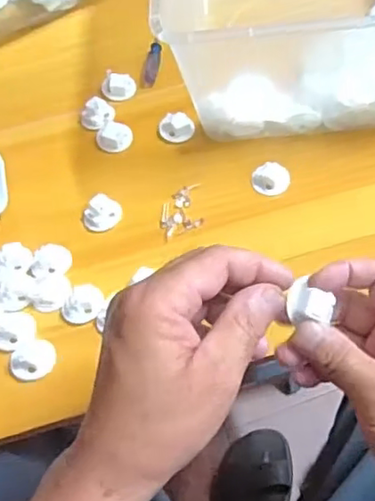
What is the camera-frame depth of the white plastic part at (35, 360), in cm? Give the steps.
Edge pixels: (9, 360), (56, 360)
Actual span across the view ~ 3.6 cm
Span in pixels = 56 - 9 = 47 px
Focal length ~ 600 px
Depth = focal length * actual span / span in pixels = 600 * 3.6 / 47 = 46.0 cm
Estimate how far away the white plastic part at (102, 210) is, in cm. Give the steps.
Edge pixels: (82, 213), (123, 213)
Actual span across the view ~ 3.5 cm
Span in pixels = 123 - 82 = 41 px
Depth = focal length * actual span / span in pixels = 600 * 3.5 / 41 = 51.2 cm
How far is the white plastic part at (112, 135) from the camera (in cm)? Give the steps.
Edge pixels: (95, 137), (133, 137)
Actual span across the view ~ 3.6 cm
Span in pixels = 133 - 95 = 38 px
Depth = focal length * actual span / span in pixels = 600 * 3.6 / 38 = 56.8 cm
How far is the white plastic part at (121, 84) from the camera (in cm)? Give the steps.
Edge pixels: (100, 87), (137, 87)
Actual span across the view ~ 3.6 cm
Span in pixels = 137 - 100 = 37 px
Depth = focal length * actual span / span in pixels = 600 * 3.6 / 37 = 58.4 cm
